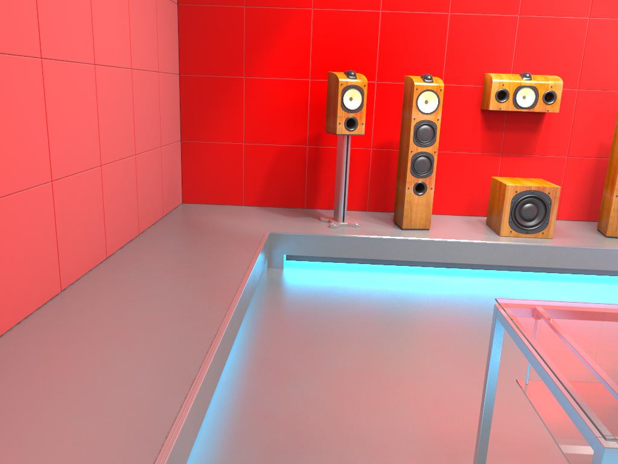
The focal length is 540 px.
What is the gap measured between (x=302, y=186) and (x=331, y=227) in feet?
2.17

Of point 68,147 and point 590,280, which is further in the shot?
point 590,280

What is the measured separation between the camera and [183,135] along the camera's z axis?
13.8 ft

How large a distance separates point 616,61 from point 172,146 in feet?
10.9

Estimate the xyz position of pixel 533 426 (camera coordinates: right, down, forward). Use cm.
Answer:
(82, 72, 197)

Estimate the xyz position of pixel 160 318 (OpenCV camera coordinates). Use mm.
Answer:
(-604, 349, 2174)

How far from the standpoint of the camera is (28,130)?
6.84 ft

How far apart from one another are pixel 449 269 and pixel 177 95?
2.39m

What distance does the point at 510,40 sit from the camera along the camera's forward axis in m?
3.92

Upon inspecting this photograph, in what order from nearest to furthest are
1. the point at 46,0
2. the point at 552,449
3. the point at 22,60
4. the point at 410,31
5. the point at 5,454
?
the point at 5,454 → the point at 552,449 → the point at 22,60 → the point at 46,0 → the point at 410,31

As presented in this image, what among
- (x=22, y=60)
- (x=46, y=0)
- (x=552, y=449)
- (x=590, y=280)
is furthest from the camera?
(x=590, y=280)

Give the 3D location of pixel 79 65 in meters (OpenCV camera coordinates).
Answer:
(-1.06, -0.77, 2.48)

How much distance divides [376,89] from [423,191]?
3.04ft

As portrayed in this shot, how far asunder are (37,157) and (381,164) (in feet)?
8.65

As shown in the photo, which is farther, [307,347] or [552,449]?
[307,347]

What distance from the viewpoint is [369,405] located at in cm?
206

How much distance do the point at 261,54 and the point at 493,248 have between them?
7.19ft

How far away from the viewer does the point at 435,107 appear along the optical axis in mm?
3547

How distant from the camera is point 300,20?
3.95m

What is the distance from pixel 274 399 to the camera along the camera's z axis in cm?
208

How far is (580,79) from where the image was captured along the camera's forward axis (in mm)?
3972

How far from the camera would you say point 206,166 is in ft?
14.0
